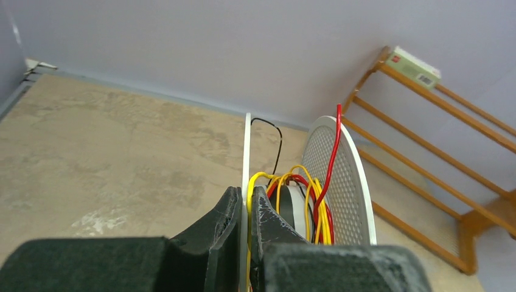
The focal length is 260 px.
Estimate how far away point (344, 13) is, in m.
0.563
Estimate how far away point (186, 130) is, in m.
0.637
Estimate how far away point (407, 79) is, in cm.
54.9
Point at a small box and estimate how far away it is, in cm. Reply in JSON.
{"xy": [421, 73], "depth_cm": 54.3}
